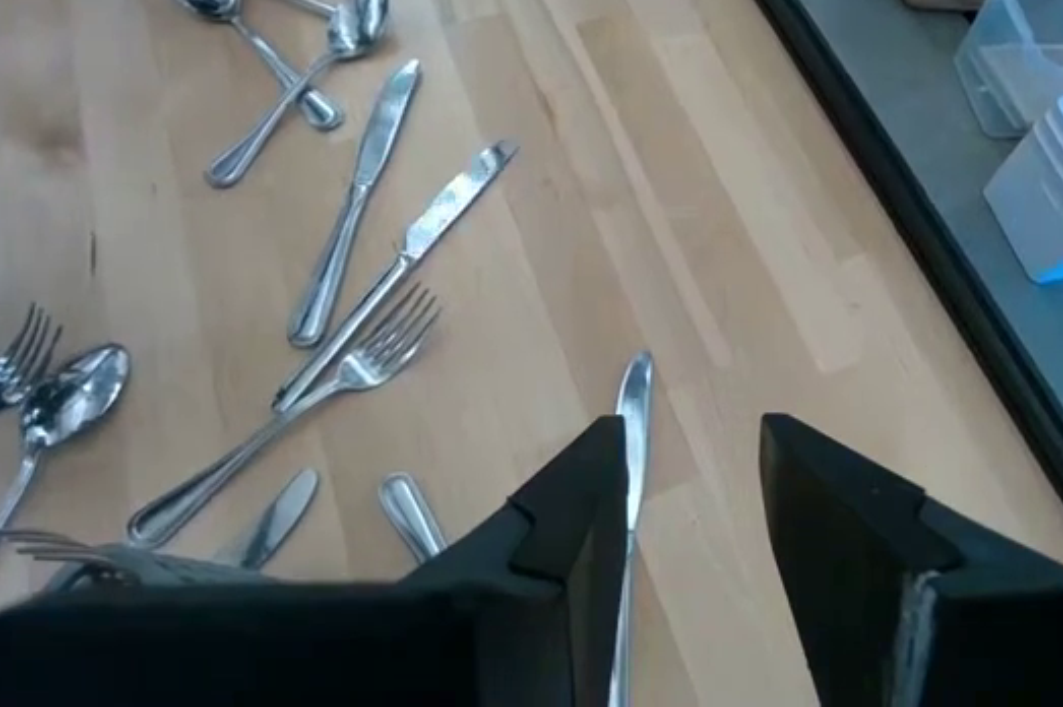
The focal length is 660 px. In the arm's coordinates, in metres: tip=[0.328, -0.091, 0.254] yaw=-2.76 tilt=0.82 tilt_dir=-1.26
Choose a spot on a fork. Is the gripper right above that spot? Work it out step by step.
Fork: pixel (383, 352)
Going straight down, the gripper lands at: (614, 594)
Offset right in the picture ≈ -0.135 m
Offset up in the picture ≈ 0.126 m
Picture right, in the arm's axes = (cos(yaw), sin(yaw)) = (cos(-2.76), sin(-2.76)) = (-0.928, -0.372)
Picture up, in the arm's axes = (-sin(yaw), cos(yaw)) = (0.372, -0.928)
Move = offset right * picture right + offset up * picture up = -0.135 * (-0.928, -0.372) + 0.126 * (0.372, -0.928) = (0.172, -0.067) m
Goal = tip + move = (0.328, -0.091) + (0.172, -0.067) = (0.500, -0.158) m
Length of the move = sqrt(0.172^2 + (-0.067)^2) = 0.185 m
Lined up (within 0.02 m)? 0.185 >= 0.02, so no
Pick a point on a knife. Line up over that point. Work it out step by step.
Knife: pixel (311, 313)
Going straight down, the gripper lands at: (614, 594)
Offset right in the picture ≈ -0.178 m
Offset up in the picture ≈ 0.148 m
Picture right, in the arm's axes = (cos(yaw), sin(yaw)) = (cos(-2.76), sin(-2.76)) = (-0.928, -0.372)
Picture up, in the arm's axes = (-sin(yaw), cos(yaw)) = (0.372, -0.928)
Move = offset right * picture right + offset up * picture up = -0.178 * (-0.928, -0.372) + 0.148 * (0.372, -0.928) = (0.220, -0.071) m
Goal = tip + move = (0.328, -0.091) + (0.220, -0.071) = (0.548, -0.162) m
Length of the move = sqrt(0.220^2 + (-0.071)^2) = 0.231 m
Lined up already (within 0.02 m)? 0.231 >= 0.02, so no
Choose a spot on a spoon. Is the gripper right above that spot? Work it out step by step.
Spoon: pixel (72, 399)
Going straight down, the gripper lands at: (614, 594)
Offset right in the picture ≈ -0.288 m
Offset up in the picture ≈ 0.090 m
Picture right, in the arm's axes = (cos(yaw), sin(yaw)) = (cos(-2.76), sin(-2.76)) = (-0.928, -0.372)
Picture up, in the arm's axes = (-sin(yaw), cos(yaw)) = (0.372, -0.928)
Move = offset right * picture right + offset up * picture up = -0.288 * (-0.928, -0.372) + 0.090 * (0.372, -0.928) = (0.301, 0.024) m
Goal = tip + move = (0.328, -0.091) + (0.301, 0.024) = (0.629, -0.067) m
Length of the move = sqrt(0.301^2 + 0.024^2) = 0.302 m
Lined up (within 0.02 m)? 0.302 >= 0.02, so no
